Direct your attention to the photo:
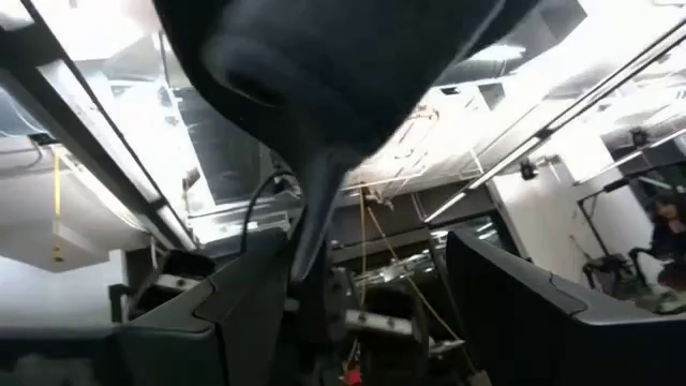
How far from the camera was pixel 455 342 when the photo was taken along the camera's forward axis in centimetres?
475.8

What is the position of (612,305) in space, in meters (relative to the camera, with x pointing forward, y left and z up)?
(0.063, -0.049, -0.020)

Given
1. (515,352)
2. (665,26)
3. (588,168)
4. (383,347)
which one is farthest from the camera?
(588,168)

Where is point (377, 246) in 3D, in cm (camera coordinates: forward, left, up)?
(503.6, -53.0, -77.4)

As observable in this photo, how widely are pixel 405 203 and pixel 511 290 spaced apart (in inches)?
206.17

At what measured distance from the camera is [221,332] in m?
0.058

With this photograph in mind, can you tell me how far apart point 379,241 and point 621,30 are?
357.6cm

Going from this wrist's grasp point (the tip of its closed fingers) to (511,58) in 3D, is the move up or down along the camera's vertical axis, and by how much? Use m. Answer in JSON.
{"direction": "up", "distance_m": 0.923}

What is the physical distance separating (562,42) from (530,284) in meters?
2.625

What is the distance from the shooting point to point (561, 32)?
6.944 feet

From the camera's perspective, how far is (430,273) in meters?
5.017

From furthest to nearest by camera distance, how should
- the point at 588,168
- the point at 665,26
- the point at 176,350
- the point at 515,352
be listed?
the point at 588,168
the point at 665,26
the point at 515,352
the point at 176,350

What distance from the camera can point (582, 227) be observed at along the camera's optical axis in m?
4.179

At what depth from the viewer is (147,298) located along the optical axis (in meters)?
0.205

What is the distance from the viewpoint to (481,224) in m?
5.140

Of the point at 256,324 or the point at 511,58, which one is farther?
the point at 511,58

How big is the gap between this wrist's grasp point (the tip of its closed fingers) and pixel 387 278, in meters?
5.048

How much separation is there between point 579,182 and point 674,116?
113.0 centimetres

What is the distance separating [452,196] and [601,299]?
531.7cm

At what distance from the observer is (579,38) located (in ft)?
7.251

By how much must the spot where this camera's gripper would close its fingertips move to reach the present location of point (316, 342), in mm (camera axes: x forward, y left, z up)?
(96, 25, -70)

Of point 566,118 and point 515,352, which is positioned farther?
point 566,118

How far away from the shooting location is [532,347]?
0.067 meters

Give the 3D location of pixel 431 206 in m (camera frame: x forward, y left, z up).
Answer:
(5.149, -1.336, -0.205)

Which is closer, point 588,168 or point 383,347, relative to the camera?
point 383,347

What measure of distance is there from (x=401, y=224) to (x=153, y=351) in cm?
519.8

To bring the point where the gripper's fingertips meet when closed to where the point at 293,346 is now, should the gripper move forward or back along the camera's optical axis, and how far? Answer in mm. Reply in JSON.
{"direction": "forward", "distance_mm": 103}
